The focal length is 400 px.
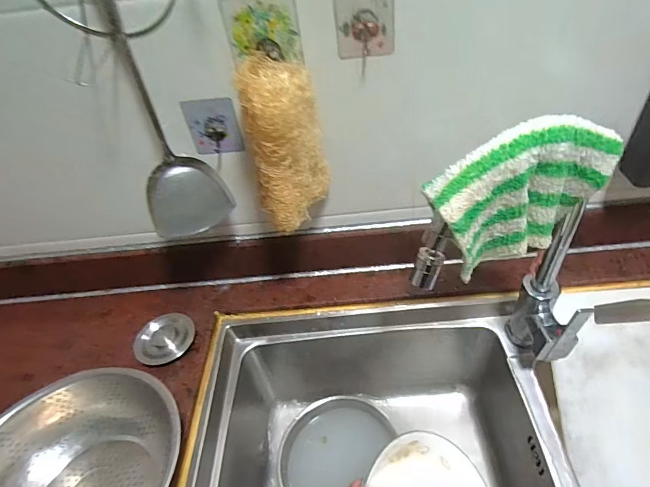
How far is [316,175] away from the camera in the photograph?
0.507m

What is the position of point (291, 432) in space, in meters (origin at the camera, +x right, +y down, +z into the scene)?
(-0.050, 0.284, 0.611)

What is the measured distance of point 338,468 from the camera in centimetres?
59.2

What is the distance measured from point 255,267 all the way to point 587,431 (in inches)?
20.95

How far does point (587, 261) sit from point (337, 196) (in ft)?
1.372

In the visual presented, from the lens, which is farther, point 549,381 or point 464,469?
point 549,381

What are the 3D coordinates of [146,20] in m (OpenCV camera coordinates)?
(-0.178, -0.224, 0.415)

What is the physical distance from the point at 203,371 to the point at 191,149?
0.306 m

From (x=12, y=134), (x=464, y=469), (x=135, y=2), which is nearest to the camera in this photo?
(x=135, y=2)

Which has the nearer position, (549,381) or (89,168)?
(549,381)

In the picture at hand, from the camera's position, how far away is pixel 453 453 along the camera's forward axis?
0.467m

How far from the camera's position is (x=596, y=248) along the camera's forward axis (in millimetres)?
631

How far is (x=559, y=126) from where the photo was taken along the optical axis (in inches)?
12.27

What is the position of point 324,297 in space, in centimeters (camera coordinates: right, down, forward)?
(0.1, 8.5, 64.1)

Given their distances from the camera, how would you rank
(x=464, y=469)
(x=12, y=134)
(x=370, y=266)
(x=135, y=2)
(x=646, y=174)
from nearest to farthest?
1. (x=135, y=2)
2. (x=464, y=469)
3. (x=646, y=174)
4. (x=370, y=266)
5. (x=12, y=134)

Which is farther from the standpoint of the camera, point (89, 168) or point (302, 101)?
point (89, 168)

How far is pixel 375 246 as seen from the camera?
63.9 centimetres

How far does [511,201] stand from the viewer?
1.073ft

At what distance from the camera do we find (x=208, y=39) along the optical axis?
0.437m

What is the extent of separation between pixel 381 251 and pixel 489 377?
0.264m

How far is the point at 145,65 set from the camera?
43.9 centimetres

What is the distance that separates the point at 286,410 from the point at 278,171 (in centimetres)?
48.5

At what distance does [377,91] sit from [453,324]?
0.367 m
